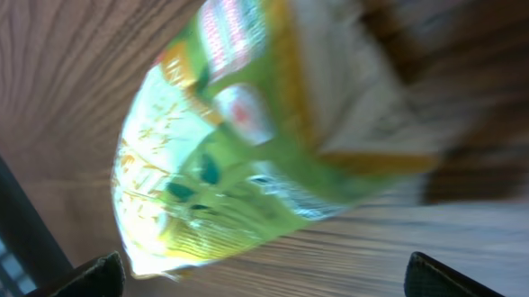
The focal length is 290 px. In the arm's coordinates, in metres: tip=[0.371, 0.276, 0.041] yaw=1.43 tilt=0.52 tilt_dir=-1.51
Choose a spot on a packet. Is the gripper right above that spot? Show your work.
Packet: pixel (294, 68)
Where the gripper would land: (315, 191)
Error right in the picture ≈ 0.000 m
Error up in the picture ≈ 0.060 m
Picture right, in the arm's axes = (cos(yaw), sin(yaw)) = (cos(1.43), sin(1.43)) = (0.140, 0.990)
Picture up, in the arm's axes = (-sin(yaw), cos(yaw)) = (-0.990, 0.140)
Move = error right * picture right + error up * picture up = 0.000 * (0.140, 0.990) + 0.060 * (-0.990, 0.140) = (-0.059, 0.008) m
Goal = tip + move = (0.371, 0.276) + (-0.059, 0.008) = (0.312, 0.284) m
Length of the move = sqrt((-0.059)^2 + 0.008^2) = 0.060 m
Lined up (within 0.02 m)? 0.060 >= 0.02, so no
